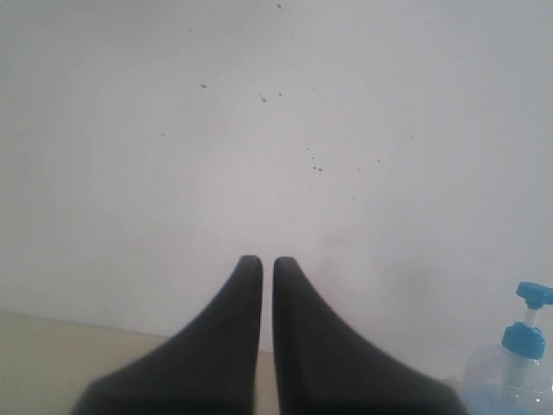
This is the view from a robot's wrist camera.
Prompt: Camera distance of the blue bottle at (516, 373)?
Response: 33.6 cm.

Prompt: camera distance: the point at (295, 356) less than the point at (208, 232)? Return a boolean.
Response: True

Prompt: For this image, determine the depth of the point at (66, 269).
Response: 56.5 cm.

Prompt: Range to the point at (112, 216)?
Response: 55.1 cm.

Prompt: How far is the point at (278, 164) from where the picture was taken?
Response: 54.3 cm.

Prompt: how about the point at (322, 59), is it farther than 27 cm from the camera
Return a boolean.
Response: True

